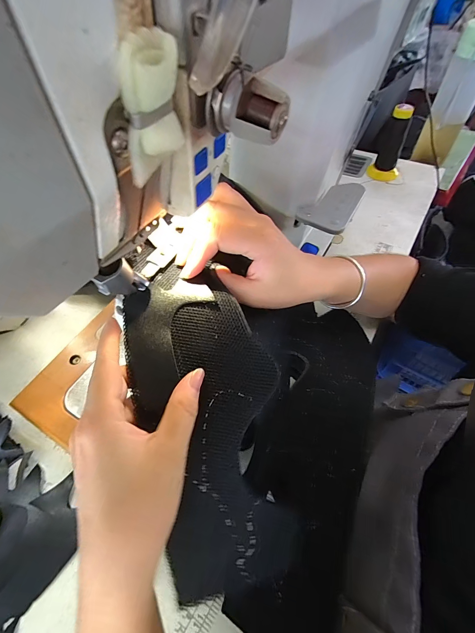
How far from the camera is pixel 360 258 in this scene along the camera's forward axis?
1.147 feet

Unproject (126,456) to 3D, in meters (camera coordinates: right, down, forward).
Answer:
(-0.059, 0.074, 0.156)

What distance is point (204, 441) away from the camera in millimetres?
200

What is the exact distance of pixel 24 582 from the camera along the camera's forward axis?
0.907 feet

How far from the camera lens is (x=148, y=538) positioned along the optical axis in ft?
0.47

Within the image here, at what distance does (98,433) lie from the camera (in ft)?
0.51

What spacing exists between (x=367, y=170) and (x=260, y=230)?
52.6 centimetres

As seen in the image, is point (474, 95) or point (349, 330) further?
point (474, 95)

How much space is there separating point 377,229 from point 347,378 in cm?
31.0

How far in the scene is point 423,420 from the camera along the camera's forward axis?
262 mm

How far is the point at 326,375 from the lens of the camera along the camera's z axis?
0.34 meters

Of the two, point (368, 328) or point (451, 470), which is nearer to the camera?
point (451, 470)

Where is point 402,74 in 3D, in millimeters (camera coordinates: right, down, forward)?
(368, -540, 655)

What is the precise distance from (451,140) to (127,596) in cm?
83.4

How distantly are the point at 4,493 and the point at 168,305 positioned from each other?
287 mm

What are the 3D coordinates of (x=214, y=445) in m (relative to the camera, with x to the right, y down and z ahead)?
(-0.016, 0.088, 0.200)

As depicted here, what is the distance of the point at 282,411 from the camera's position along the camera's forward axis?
0.32 m

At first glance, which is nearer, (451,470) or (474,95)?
(451,470)

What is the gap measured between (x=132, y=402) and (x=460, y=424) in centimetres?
23.8

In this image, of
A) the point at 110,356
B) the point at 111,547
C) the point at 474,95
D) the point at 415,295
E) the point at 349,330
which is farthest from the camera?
the point at 474,95

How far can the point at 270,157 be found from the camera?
36.3cm

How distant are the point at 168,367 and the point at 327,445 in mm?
192

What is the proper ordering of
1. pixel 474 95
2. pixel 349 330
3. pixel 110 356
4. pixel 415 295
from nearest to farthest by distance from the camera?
pixel 110 356 < pixel 415 295 < pixel 349 330 < pixel 474 95
